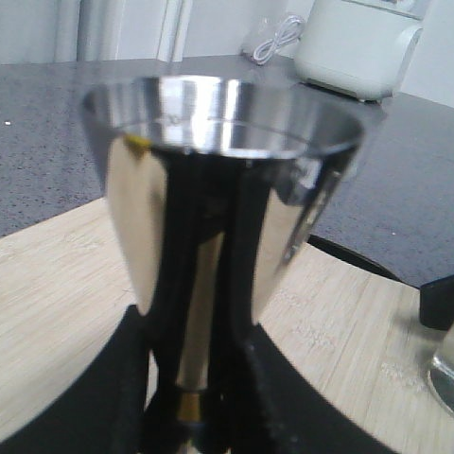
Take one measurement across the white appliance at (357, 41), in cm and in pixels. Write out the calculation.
Real size ≈ 20.4 cm
Edges: (306, 25), (409, 59)
Size in the image = √((409 - 306)² + (59 - 25)²) = 108 px
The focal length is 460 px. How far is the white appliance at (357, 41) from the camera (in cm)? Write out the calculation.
Distance = focal length · real size / size in the image = 460 · 20.4 / 108 = 86.9 cm
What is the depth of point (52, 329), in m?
0.19
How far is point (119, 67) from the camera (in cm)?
70.7
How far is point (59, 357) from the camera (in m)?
0.17
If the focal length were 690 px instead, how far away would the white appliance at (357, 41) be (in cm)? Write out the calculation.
Distance = focal length · real size / size in the image = 690 · 20.4 / 108 = 130.3 cm
